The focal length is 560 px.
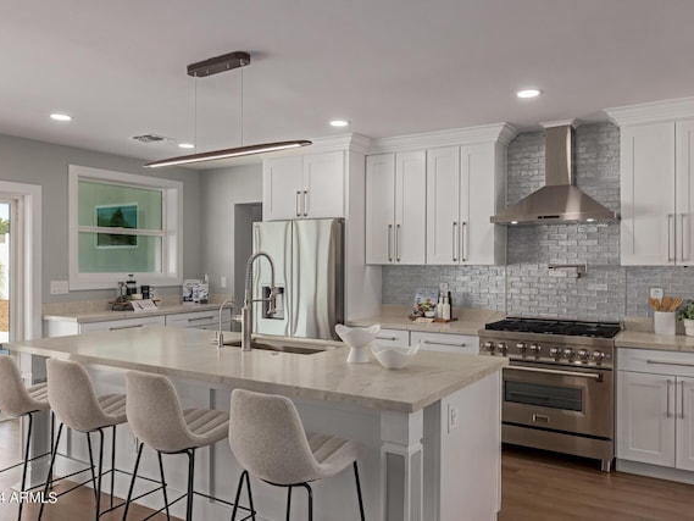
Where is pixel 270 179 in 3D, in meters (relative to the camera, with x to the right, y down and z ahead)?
(-0.73, -0.77, 5.40)

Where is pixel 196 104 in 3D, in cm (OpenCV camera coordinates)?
(-102, -106, 388)

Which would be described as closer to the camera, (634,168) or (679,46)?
(679,46)

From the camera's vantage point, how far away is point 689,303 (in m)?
3.89

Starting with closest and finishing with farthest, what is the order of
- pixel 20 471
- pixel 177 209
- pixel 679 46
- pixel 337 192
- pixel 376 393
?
pixel 376 393 → pixel 679 46 → pixel 20 471 → pixel 337 192 → pixel 177 209

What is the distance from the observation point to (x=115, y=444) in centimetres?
330

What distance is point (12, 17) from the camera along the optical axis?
2.54 metres

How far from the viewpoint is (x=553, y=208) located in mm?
4101

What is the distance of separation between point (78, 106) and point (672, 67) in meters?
3.78

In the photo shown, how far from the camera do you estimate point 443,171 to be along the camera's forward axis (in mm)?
4726

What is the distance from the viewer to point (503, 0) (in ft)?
7.53

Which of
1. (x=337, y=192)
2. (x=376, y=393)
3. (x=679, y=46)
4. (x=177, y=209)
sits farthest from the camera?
(x=177, y=209)

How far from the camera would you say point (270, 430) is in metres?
2.00

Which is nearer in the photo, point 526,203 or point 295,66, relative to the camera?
point 295,66

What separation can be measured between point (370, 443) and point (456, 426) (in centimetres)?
38

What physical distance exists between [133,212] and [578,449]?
4.91 m

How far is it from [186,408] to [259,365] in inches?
24.3

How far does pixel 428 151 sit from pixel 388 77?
1577 millimetres

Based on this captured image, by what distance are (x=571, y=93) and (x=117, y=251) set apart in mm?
4660

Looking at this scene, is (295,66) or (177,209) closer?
(295,66)

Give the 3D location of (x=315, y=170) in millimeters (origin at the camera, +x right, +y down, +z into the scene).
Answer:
(-284, -813, 5092)

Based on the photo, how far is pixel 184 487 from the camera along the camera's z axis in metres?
3.05

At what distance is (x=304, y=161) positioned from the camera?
516 centimetres
